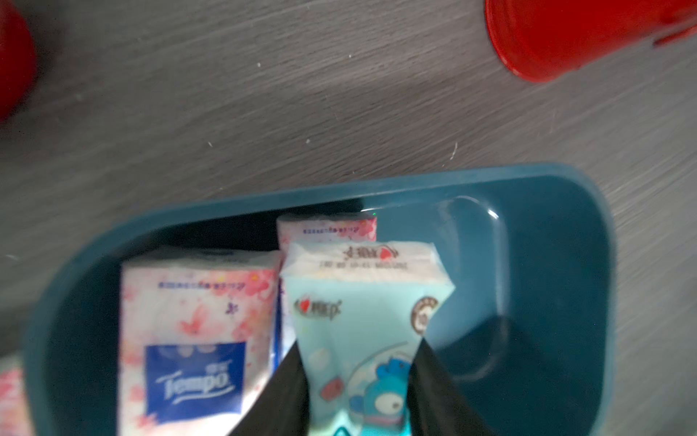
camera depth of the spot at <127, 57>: 0.119 metres.
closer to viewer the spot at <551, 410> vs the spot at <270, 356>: The spot at <270, 356>.
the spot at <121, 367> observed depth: 0.085 metres.
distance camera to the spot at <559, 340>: 0.151 metres.
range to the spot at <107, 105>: 0.119 metres.
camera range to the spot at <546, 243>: 0.150 metres.
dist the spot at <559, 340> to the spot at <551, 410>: 0.038 metres.
